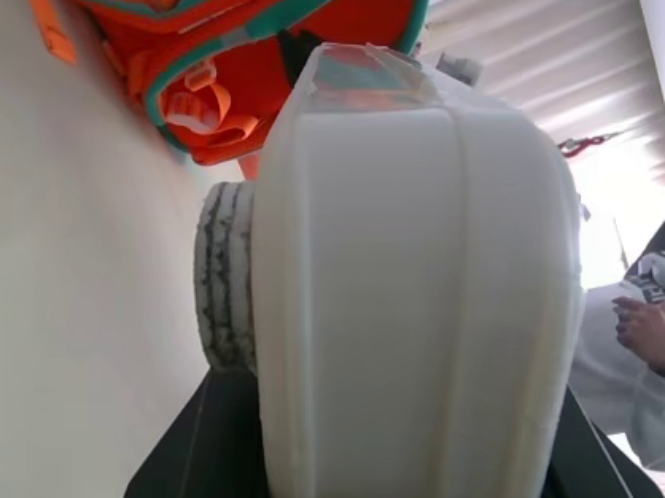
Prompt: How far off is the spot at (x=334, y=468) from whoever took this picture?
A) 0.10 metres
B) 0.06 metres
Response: B)

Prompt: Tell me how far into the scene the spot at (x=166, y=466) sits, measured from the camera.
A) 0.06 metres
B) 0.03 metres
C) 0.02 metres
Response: A)

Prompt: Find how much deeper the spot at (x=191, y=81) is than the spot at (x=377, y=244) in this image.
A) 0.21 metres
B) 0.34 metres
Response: B)

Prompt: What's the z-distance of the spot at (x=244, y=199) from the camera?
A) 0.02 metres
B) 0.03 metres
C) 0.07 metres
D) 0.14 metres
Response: C)

